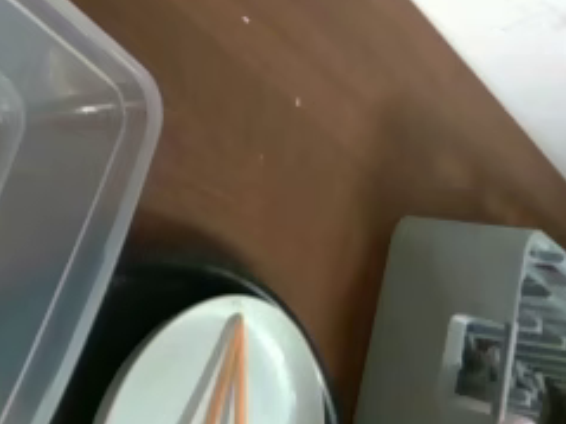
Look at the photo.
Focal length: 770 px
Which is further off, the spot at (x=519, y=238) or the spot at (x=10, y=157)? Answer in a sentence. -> It's the spot at (x=519, y=238).
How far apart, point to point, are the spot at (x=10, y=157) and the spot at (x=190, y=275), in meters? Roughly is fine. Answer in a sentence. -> The distance is about 0.14 metres.
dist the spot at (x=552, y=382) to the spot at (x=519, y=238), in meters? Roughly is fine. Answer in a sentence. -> The distance is about 0.31 metres.
